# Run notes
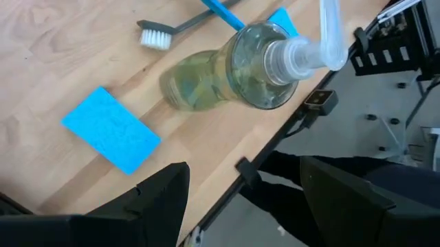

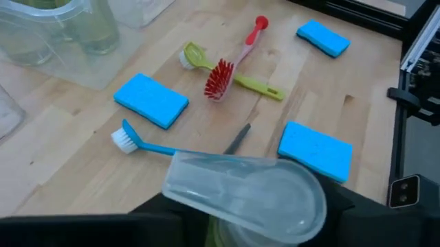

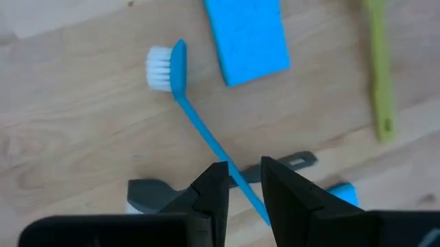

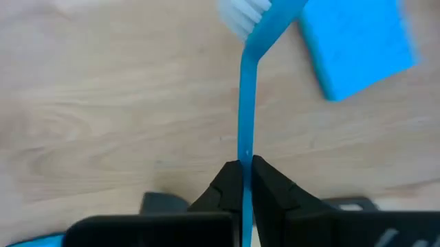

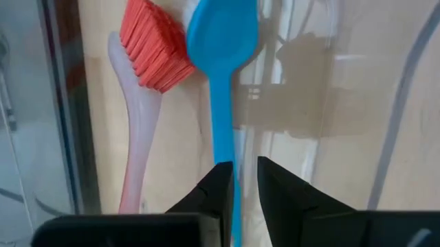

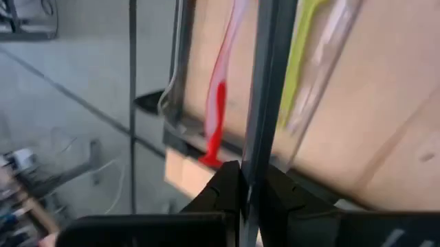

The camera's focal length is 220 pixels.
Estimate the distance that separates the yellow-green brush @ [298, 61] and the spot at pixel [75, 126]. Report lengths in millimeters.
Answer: 2884 mm
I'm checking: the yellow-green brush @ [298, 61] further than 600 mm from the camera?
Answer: no
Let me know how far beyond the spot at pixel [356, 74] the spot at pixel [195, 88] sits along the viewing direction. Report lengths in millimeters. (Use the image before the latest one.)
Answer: 33 mm
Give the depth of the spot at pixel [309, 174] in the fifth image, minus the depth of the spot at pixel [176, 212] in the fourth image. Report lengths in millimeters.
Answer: -30 mm
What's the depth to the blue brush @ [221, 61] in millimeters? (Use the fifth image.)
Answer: 130 mm
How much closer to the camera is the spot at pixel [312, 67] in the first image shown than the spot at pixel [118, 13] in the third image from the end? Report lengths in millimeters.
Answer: 37 mm
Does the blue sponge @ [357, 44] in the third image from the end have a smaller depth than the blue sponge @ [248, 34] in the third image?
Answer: yes
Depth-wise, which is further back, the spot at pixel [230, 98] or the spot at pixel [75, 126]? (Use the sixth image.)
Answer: the spot at pixel [75, 126]
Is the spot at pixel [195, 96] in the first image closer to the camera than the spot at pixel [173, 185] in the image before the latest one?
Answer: no
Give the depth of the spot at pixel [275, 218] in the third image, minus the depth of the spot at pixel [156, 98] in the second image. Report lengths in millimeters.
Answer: -272 mm
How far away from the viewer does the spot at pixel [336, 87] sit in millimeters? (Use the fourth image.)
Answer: 159 mm
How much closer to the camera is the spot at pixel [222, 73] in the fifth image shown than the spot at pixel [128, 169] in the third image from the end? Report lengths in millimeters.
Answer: 56 mm
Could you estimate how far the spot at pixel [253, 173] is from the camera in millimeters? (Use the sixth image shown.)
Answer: 75 mm
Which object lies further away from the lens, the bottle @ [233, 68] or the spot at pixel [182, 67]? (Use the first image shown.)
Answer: the spot at pixel [182, 67]
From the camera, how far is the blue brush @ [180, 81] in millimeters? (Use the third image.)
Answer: 172 mm
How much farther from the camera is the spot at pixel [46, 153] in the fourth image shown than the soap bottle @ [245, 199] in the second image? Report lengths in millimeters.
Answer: 122 mm
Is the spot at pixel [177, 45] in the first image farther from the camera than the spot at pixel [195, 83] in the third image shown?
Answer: yes
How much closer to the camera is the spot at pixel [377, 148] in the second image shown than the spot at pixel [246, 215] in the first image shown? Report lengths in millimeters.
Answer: 1049 mm
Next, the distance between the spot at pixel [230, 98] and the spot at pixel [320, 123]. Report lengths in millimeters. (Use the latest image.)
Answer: 129 mm
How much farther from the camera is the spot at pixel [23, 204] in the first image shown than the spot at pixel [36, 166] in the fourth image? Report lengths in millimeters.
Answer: 60 mm
